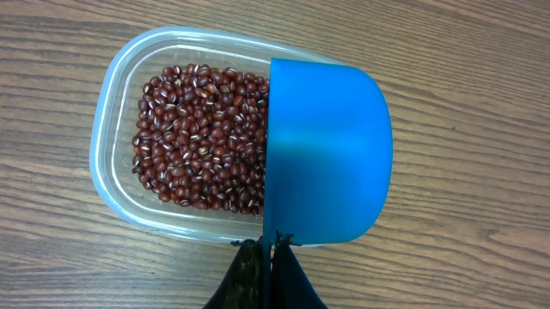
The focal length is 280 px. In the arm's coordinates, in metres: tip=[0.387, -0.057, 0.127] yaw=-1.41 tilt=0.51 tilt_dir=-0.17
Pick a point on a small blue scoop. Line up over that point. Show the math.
Small blue scoop: pixel (331, 201)
Spot straight below the gripper: (249, 213)
Gap right in the picture: about 0.021 m
Gap up in the picture: about 0.019 m
Picture right, in the arm's axes = (cos(yaw), sin(yaw)) = (cos(-1.41), sin(-1.41)) = (0.160, -0.987)
Picture up, in the arm's axes = (-sin(yaw), cos(yaw)) = (0.987, 0.160)
Move = gap right * picture right + gap up * picture up = 0.021 * (0.160, -0.987) + 0.019 * (0.987, 0.160) = (0.022, -0.018) m
New position = tip + move = (0.387, -0.057) + (0.022, -0.018) = (0.409, -0.075) m
Distance to move = sqrt(0.022^2 + (-0.018)^2) = 0.028 m
Lined up already (within 0.02 m)? 0.028 >= 0.02, so no
